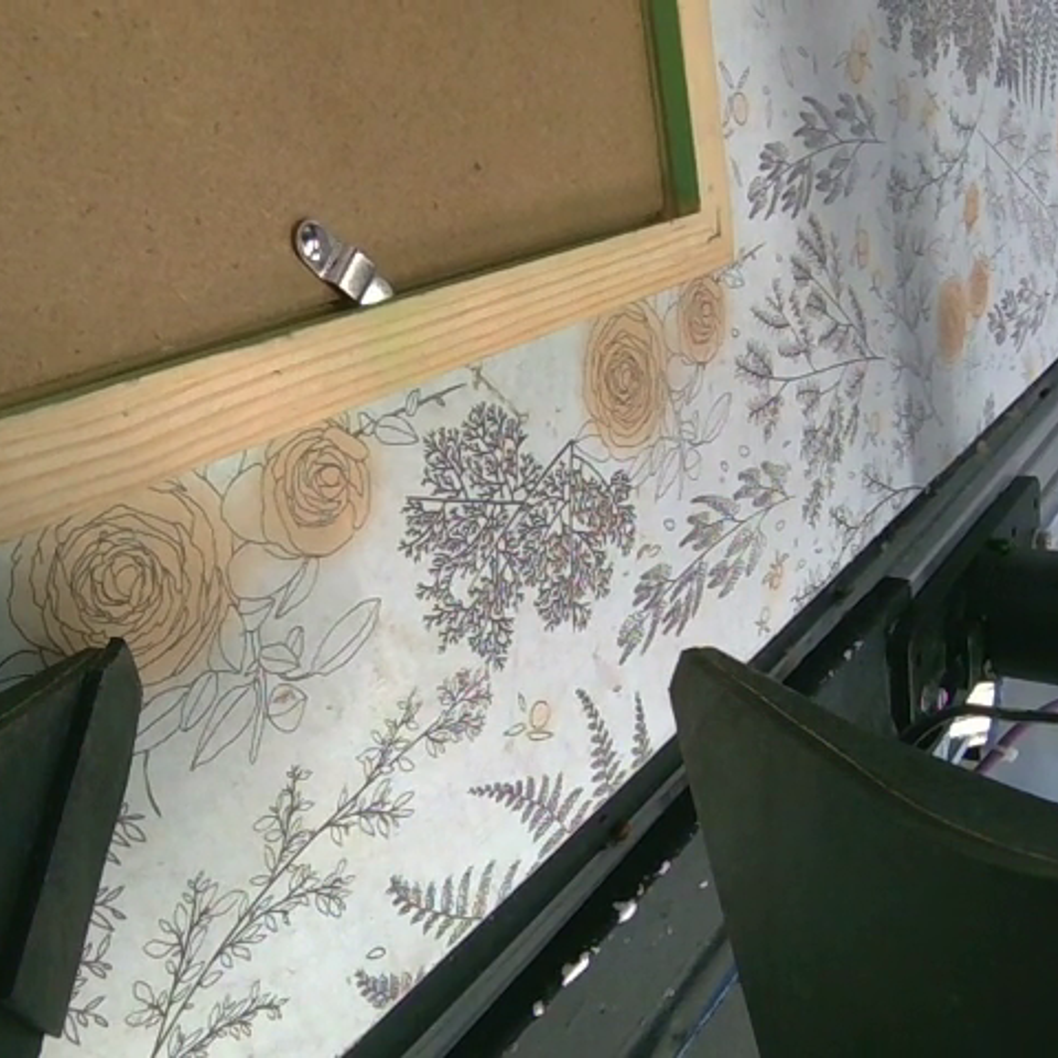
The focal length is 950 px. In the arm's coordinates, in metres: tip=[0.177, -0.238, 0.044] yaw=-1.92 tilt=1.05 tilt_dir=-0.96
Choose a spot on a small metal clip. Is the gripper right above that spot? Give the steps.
Small metal clip: at (338, 263)
Going straight down, the gripper lands at: (268, 629)
Error right in the picture ≈ 0.014 m
Error up in the picture ≈ 0.068 m
Picture right, in the arm's axes = (cos(yaw), sin(yaw)) = (cos(-1.92), sin(-1.92)) = (-0.342, -0.940)
Picture up, in the arm's axes = (-sin(yaw), cos(yaw)) = (0.940, -0.342)
Move = error right · picture right + error up · picture up = 0.014 · (-0.342, -0.940) + 0.068 · (0.940, -0.342) = (0.059, -0.036) m
Goal = tip + move = (0.177, -0.238) + (0.059, -0.036) = (0.236, -0.274) m
Distance to move = √(0.059² + (-0.036)²) = 0.069 m
Lined up (within 0.02 m)? 0.069 ≥ 0.02, so no
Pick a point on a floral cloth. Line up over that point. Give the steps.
Floral cloth: at (408, 596)
Going straight down, the gripper lands at: (268, 629)
Error right in the picture ≈ 0.035 m
Error up in the picture ≈ 0.002 m
Picture right, in the arm's axes = (cos(yaw), sin(yaw)) = (cos(-1.92), sin(-1.92)) = (-0.342, -0.940)
Picture up, in the arm's axes = (-sin(yaw), cos(yaw)) = (0.940, -0.342)
Move = error right · picture right + error up · picture up = 0.035 · (-0.342, -0.940) + 0.002 · (0.940, -0.342) = (-0.010, -0.034) m
Goal = tip + move = (0.177, -0.238) + (-0.010, -0.034) = (0.167, -0.272) m
Distance to move = √((-0.010)² + (-0.034)²) = 0.035 m
Lined up before the move (within 0.02 m)? 0.035 ≥ 0.02, so no
